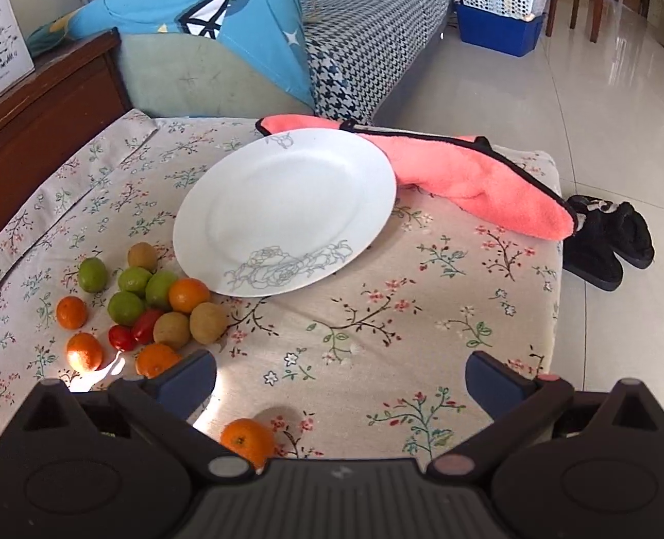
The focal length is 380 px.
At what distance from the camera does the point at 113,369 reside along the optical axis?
260 mm

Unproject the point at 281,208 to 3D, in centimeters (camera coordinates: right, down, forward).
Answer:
(-4.6, -5.5, 34.3)

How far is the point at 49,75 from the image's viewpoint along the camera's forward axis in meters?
0.36

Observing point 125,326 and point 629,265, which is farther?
point 629,265

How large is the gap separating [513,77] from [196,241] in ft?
4.67

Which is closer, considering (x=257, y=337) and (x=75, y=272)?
(x=257, y=337)

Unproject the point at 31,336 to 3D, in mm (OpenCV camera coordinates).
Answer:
(-299, 68, 290)

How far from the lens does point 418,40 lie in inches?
39.34

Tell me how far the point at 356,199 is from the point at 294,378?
0.525ft

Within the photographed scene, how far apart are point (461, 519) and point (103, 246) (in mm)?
411

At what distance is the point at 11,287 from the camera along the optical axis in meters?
0.34

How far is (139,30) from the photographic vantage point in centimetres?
43.4

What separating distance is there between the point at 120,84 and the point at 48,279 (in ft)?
1.21

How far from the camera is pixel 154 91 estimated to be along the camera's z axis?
51.8cm

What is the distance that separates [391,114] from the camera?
1.00 meters

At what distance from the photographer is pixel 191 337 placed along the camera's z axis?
271 mm

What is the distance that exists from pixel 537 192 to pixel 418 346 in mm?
157

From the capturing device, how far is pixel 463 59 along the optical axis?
4.522 ft

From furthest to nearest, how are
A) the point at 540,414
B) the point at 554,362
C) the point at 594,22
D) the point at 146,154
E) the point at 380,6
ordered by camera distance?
1. the point at 594,22
2. the point at 380,6
3. the point at 554,362
4. the point at 146,154
5. the point at 540,414

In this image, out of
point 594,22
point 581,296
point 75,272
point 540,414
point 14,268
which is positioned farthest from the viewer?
point 594,22

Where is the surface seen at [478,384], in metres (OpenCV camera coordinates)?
(0.048, 0.038, 0.115)

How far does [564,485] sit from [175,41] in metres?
0.59

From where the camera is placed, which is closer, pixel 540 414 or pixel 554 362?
pixel 540 414
